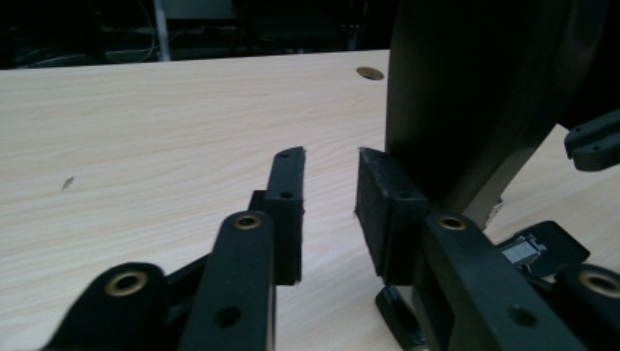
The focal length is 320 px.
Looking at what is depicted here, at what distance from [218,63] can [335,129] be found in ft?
0.713

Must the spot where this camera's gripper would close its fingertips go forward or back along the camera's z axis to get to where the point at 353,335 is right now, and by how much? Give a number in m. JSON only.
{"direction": "forward", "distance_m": 0.114}

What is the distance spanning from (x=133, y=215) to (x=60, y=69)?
26.9 cm

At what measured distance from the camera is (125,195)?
280 mm

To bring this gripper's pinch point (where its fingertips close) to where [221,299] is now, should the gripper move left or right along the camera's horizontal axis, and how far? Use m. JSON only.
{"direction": "left", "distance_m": 0.024}

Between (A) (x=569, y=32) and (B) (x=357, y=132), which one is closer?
(A) (x=569, y=32)

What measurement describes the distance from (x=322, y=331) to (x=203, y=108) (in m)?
0.291

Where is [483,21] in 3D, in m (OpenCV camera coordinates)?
(0.038, -0.034, 0.070)

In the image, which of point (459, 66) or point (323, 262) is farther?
point (323, 262)

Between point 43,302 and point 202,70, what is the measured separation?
34.3cm

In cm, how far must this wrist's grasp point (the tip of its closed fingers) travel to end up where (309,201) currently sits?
20.1

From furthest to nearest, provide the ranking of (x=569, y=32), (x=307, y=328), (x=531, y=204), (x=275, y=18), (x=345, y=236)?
(x=275, y=18), (x=531, y=204), (x=345, y=236), (x=307, y=328), (x=569, y=32)

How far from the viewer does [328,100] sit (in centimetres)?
46.0

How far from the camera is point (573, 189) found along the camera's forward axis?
0.405 metres

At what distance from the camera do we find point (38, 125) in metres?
0.322

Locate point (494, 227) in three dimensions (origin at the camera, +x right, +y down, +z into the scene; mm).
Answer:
(194, 54, 331)

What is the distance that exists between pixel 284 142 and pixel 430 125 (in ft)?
0.946

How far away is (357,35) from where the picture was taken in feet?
4.962

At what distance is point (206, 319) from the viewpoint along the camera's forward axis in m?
0.049

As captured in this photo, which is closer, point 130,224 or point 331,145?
point 130,224

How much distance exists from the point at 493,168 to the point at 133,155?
32.4 cm

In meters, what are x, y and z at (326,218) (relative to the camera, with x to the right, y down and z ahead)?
(0.016, 0.041, 0.301)

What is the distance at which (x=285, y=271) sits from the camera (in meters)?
0.087

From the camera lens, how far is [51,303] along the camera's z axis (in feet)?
0.685

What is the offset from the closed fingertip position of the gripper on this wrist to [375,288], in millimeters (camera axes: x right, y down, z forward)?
(43, 84, 144)

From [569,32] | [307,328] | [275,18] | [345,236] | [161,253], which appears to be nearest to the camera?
[569,32]

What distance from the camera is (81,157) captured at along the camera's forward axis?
0.989ft
